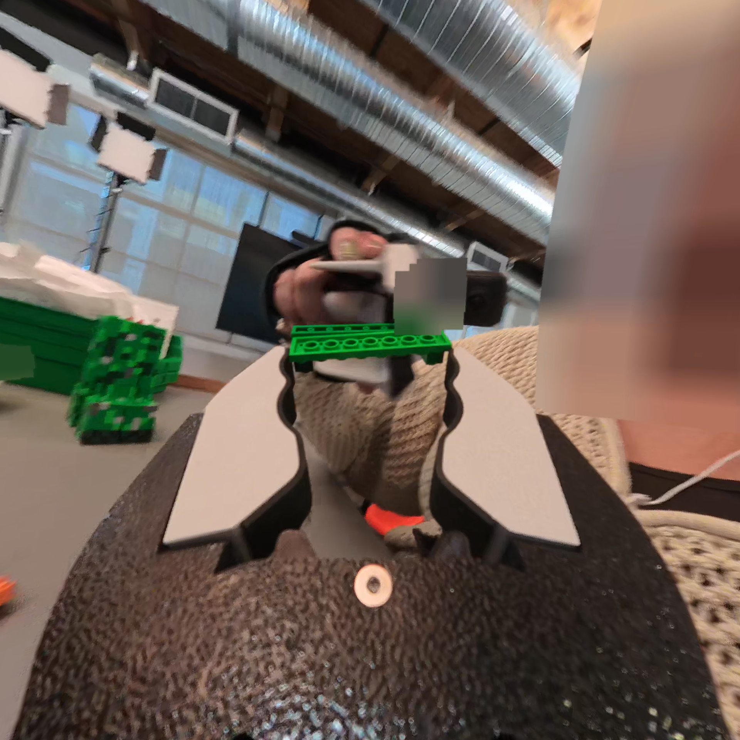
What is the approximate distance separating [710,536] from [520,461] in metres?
0.15

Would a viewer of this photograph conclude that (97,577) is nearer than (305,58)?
Yes

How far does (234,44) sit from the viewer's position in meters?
2.01

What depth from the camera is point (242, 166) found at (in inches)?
143.00

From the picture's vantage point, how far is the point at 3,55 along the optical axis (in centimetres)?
126.3

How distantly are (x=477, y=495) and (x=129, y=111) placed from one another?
4.37 meters

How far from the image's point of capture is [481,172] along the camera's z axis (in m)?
2.65

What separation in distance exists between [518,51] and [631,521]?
103.95 inches

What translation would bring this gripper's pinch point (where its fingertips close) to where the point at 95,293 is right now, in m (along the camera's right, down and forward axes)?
(-0.423, -0.108, 0.335)

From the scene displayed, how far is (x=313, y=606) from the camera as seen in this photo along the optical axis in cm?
4.7

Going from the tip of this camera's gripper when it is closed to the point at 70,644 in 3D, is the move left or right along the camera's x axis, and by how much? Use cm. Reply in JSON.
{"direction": "left", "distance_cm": 4.5}

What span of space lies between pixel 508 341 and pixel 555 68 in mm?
2500

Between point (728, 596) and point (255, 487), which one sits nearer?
point (255, 487)

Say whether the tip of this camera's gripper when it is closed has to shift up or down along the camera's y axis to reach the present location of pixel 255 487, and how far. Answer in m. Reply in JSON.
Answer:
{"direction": "down", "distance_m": 0.035}

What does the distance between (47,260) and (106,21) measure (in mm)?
4083

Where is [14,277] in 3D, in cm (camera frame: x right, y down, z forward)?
(-52.3, -13.6, 45.6)

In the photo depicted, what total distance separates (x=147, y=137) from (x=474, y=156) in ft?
7.55

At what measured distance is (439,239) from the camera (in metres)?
4.13

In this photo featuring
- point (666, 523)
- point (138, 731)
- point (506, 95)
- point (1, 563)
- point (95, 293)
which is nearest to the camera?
point (138, 731)

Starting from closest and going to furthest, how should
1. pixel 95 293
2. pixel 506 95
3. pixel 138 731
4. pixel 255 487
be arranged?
pixel 138 731, pixel 255 487, pixel 95 293, pixel 506 95

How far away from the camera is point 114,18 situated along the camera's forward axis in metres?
2.64

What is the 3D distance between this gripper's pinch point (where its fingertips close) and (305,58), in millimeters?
2762

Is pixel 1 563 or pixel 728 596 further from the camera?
pixel 1 563

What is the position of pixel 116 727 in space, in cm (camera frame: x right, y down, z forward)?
(-3.0, 4.2, 3.7)

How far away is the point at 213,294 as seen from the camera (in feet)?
12.55

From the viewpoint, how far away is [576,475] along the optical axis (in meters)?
0.07

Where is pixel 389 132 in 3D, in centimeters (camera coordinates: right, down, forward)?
(15.1, -184.2, 240.4)
